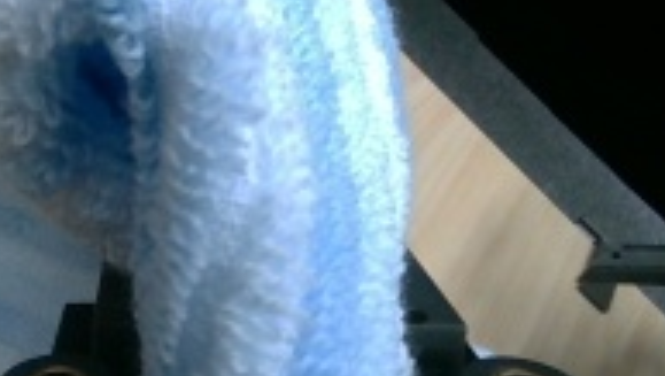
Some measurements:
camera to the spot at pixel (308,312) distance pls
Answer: 69 mm
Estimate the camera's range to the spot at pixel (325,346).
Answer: 69 mm
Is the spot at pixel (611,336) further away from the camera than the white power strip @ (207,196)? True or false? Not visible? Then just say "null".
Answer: null
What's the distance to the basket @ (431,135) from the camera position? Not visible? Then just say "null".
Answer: null
